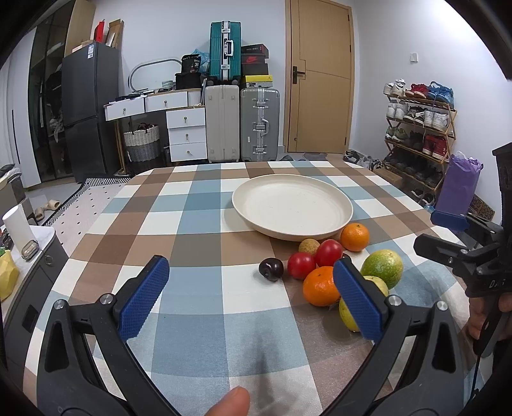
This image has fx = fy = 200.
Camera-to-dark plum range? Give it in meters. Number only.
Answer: 0.193
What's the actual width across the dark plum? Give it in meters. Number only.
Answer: 0.027
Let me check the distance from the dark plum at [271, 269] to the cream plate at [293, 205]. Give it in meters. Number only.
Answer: 0.166
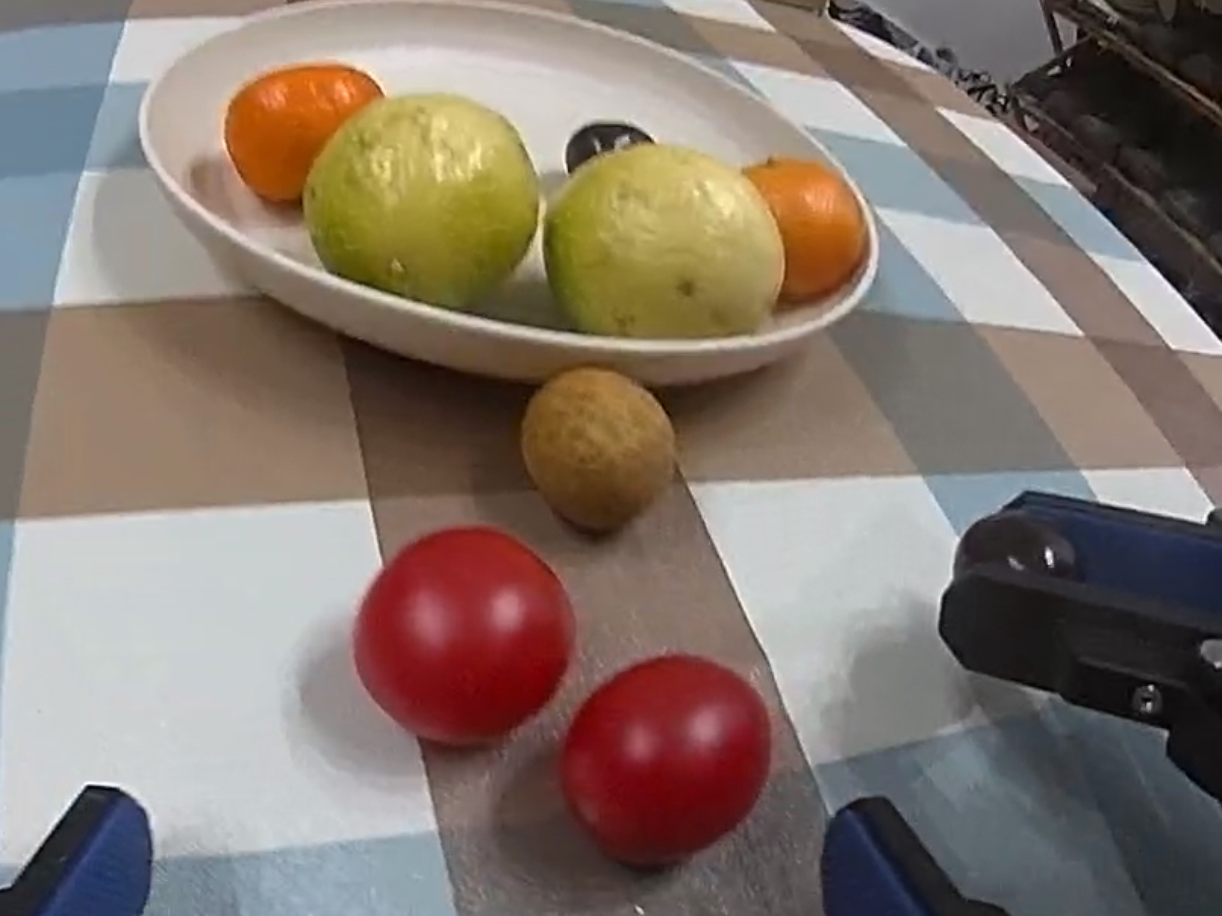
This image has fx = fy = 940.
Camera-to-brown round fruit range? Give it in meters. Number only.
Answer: 0.159
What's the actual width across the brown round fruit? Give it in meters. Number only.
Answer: 0.027
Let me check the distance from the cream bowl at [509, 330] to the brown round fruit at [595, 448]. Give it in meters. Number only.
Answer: 0.027
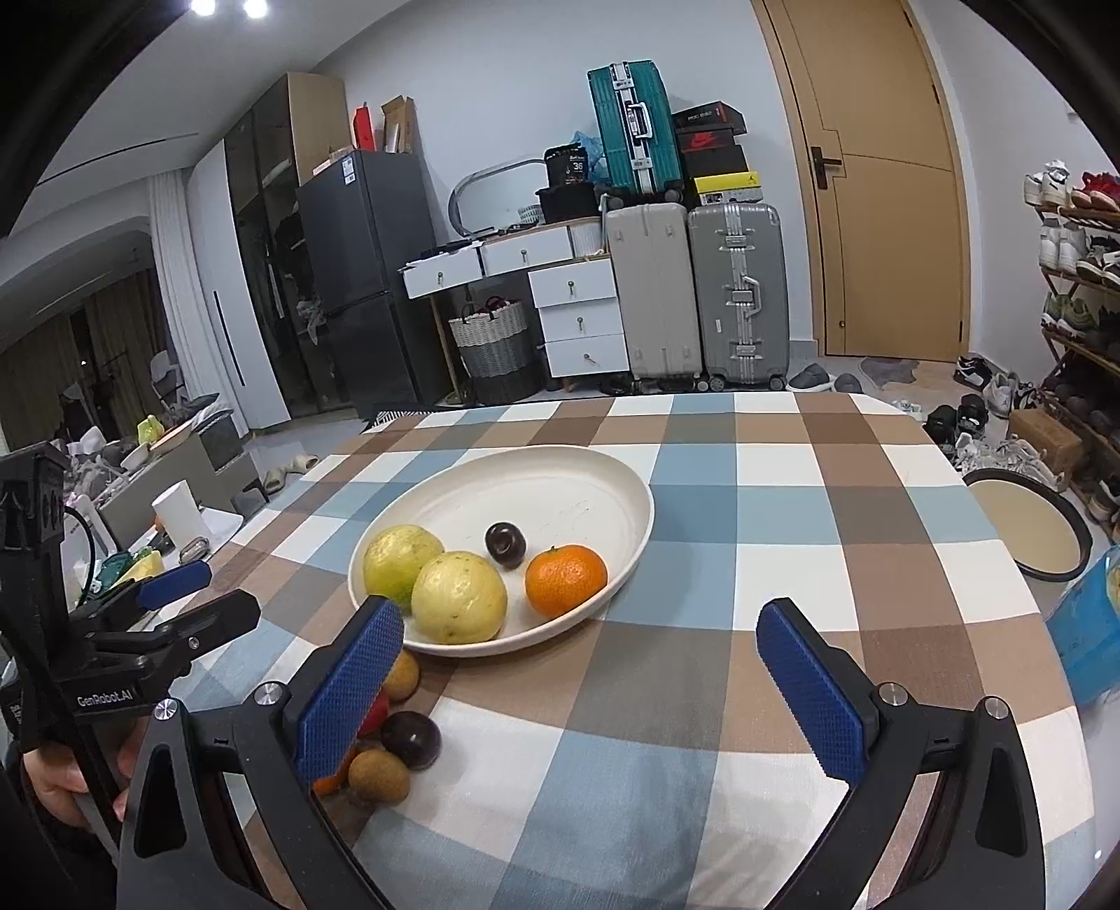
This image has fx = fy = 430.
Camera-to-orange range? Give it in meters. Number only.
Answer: 0.188
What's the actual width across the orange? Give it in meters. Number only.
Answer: 0.040
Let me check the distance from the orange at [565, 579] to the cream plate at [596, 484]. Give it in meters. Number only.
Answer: 0.126
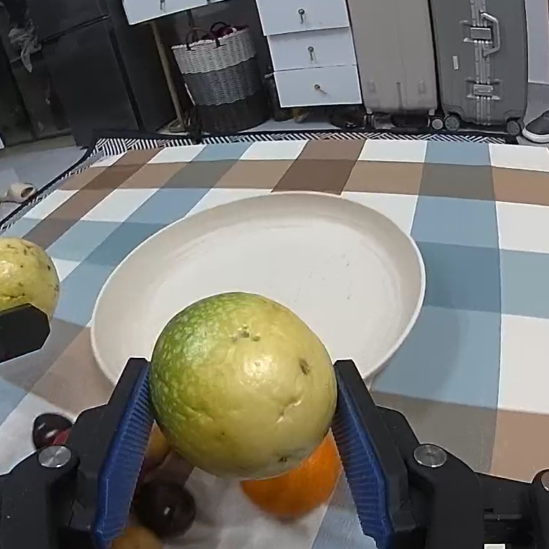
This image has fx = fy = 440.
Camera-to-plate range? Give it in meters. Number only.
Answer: 0.290
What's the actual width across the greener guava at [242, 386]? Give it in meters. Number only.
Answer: 0.046
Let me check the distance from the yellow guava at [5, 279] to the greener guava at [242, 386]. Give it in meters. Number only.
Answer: 0.120
